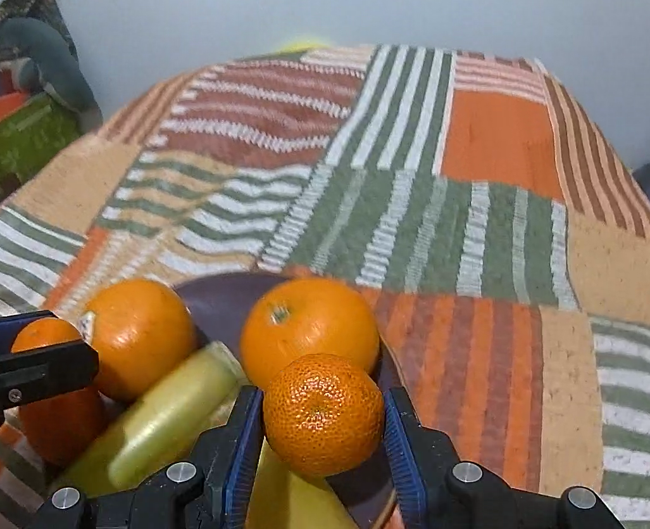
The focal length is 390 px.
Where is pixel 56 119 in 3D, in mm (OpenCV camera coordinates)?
(-1049, -605, 1205)

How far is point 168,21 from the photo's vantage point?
107.1cm

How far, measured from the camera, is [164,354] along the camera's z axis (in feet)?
0.567

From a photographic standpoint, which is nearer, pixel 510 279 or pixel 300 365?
pixel 300 365

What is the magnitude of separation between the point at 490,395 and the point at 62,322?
205 millimetres

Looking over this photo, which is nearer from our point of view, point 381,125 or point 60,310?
point 60,310

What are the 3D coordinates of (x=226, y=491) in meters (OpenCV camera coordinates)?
(-0.021, 0.048, 0.071)

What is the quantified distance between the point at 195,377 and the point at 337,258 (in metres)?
0.137

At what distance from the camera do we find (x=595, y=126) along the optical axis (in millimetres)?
397

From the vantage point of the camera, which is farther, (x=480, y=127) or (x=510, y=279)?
(x=480, y=127)

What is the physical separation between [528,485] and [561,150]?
0.341m

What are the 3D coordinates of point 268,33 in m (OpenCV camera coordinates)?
(-0.175, -0.737, 1.080)

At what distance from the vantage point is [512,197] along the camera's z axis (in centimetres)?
29.3

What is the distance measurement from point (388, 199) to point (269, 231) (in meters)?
0.097

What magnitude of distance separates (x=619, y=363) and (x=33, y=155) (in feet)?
5.398

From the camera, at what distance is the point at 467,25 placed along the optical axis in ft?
3.101

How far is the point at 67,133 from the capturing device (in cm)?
128.6

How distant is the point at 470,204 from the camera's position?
0.290 meters

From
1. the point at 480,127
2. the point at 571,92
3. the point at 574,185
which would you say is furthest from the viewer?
the point at 571,92

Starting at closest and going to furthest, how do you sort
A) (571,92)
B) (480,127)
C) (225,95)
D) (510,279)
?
(510,279)
(480,127)
(225,95)
(571,92)

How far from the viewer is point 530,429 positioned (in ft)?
0.512

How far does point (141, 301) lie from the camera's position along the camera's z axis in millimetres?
179

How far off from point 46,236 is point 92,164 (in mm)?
101
